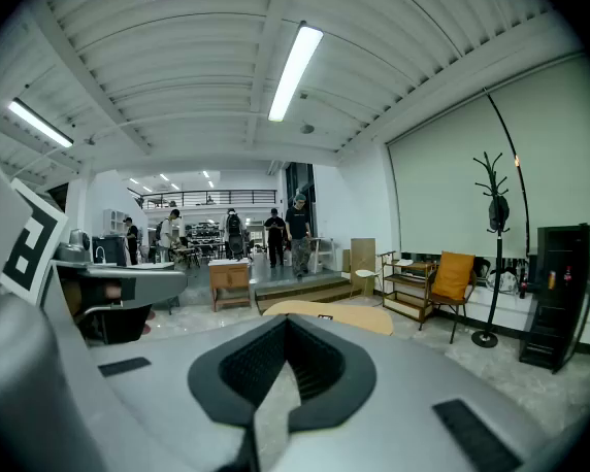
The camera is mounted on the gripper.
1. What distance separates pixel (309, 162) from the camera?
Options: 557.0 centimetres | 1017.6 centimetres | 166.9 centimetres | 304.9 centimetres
304.9 centimetres
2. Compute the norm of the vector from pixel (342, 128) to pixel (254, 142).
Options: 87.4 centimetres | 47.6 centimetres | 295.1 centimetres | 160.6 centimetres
160.6 centimetres
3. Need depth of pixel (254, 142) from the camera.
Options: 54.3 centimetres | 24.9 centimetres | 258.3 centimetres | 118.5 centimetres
258.3 centimetres
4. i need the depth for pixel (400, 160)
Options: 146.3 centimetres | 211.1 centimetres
211.1 centimetres
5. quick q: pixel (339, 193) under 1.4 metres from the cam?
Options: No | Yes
No
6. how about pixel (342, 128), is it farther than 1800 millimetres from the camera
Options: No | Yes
Yes
